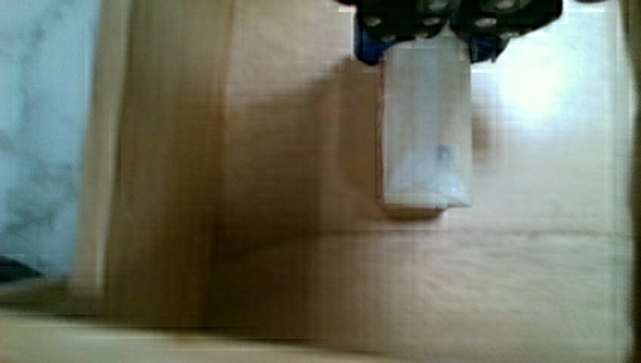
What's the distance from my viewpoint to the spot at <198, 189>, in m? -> 0.174 meters.
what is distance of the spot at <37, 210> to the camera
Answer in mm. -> 233 millimeters.
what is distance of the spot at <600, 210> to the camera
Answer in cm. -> 18.8 centimeters.
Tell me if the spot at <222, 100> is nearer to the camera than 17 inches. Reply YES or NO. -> YES.
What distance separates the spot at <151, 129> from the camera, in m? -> 0.133 meters.
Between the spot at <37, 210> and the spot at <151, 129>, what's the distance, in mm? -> 142 millimeters.
